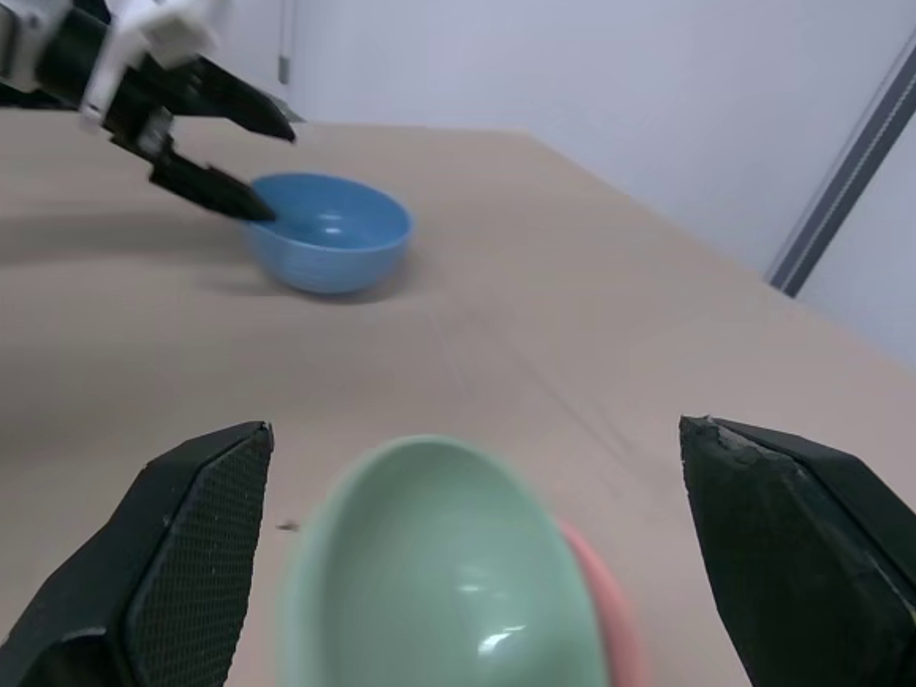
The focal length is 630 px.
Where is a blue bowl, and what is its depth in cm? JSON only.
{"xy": [361, 228], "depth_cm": 50.3}
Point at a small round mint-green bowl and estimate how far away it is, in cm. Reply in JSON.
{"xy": [456, 576], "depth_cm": 24.4}
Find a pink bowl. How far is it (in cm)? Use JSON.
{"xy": [628, 673], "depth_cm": 25.0}
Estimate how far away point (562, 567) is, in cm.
24.2
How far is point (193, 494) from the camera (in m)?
0.071
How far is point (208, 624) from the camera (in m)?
0.073
